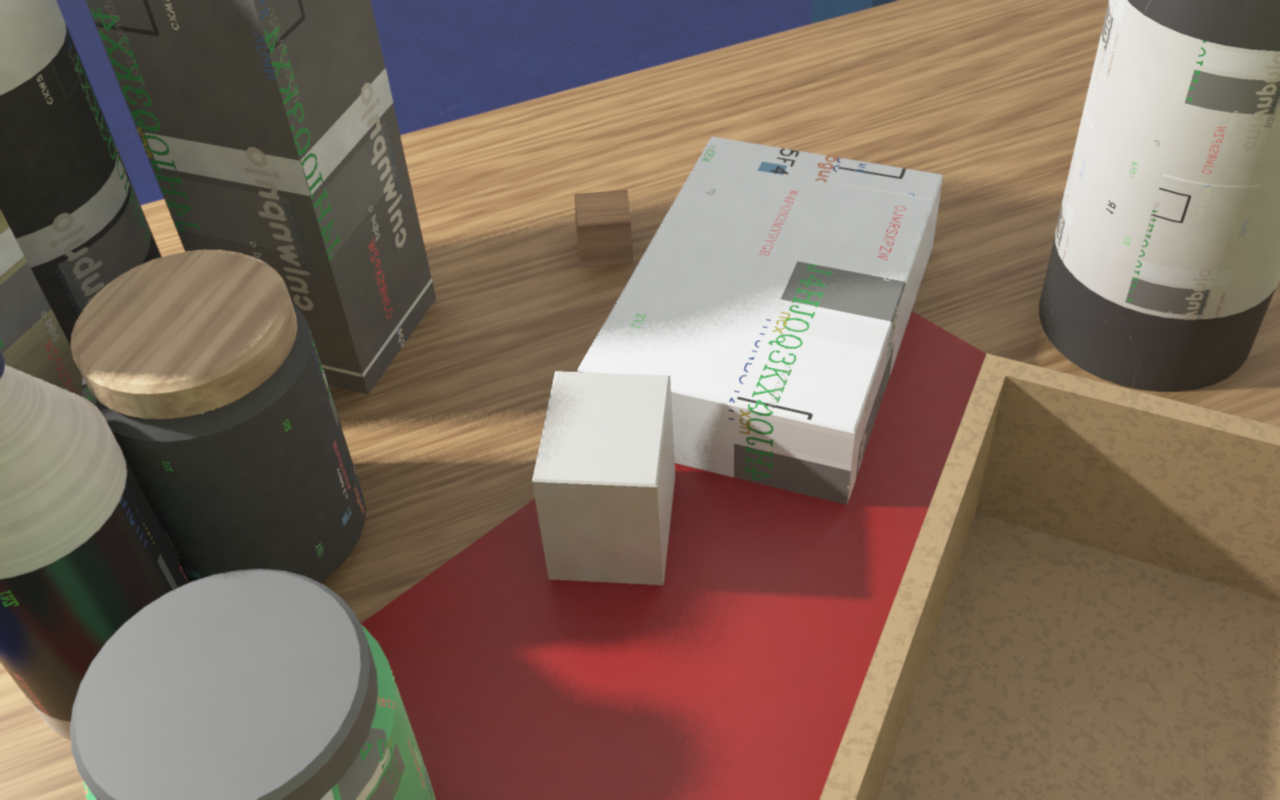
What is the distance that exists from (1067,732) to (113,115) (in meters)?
1.794

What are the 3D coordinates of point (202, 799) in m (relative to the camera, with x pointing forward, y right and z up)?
(0.302, -0.105, -0.096)

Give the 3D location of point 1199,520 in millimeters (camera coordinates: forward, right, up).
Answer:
(425, 190, -41)

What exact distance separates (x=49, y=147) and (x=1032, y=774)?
15.59 inches

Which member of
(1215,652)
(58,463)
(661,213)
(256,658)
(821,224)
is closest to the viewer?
(256,658)

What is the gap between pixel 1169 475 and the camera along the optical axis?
1.369 ft

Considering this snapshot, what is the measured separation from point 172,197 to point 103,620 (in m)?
0.180

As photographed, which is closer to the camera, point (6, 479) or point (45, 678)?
point (6, 479)

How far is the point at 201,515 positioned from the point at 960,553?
26.3 centimetres

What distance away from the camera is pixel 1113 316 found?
0.497 metres

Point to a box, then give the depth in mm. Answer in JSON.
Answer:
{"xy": [776, 310], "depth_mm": 496}

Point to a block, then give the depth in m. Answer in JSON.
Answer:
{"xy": [606, 477], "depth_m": 0.420}

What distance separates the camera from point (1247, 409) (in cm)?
50.3

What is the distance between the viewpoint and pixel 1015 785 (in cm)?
39.3

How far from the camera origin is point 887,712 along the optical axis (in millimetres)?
336

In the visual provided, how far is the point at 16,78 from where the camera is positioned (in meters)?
0.425

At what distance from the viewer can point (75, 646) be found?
1.261ft

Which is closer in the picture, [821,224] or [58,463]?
[58,463]

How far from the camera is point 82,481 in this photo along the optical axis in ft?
1.175
